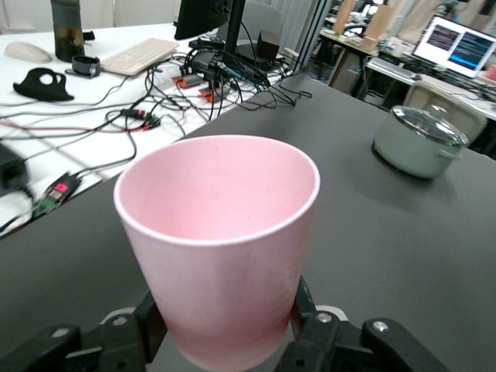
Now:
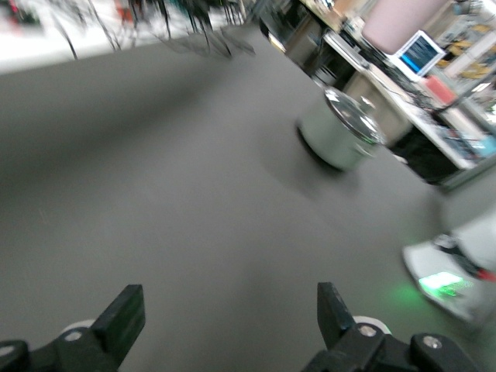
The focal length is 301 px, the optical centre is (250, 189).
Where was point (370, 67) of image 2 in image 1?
[421, 78]
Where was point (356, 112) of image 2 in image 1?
[430, 120]
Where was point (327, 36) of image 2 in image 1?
[370, 63]
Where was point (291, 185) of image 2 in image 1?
[386, 202]
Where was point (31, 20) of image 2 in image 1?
[152, 119]
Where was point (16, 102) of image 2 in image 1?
hidden
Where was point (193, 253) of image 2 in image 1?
[323, 274]
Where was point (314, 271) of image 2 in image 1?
[438, 278]
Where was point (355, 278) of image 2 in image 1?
[485, 281]
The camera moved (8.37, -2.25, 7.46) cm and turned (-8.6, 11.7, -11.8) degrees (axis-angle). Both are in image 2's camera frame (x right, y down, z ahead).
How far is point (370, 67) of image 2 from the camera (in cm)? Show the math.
Match in image 1: (421, 78)
Lens distortion: small
Corrected for the turn = (421, 78) rotated by (8.6, -11.7, 11.8) degrees = (377, 68)
Parallax in x = 377 - 370 = 7 px, too small to triangulate
Depth: about 230.3 cm
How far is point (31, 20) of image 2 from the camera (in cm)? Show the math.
Match in image 1: (152, 119)
Lens distortion: small
Corrected for the turn = (152, 119) rotated by (8.6, -11.7, 11.8) degrees = (95, 32)
Parallax in x = 95 - 31 = 64 px
Pixels from centre = 95 - 250 = -155 px
Depth = (focal length * move right - pixels from centre * move ahead) / parallax = (301 * 8.37 - (-155) * 7.46) / 64 = (2519.37 - (-1156.3)) / 64 = 3675.67 / 64 = 57.4 cm
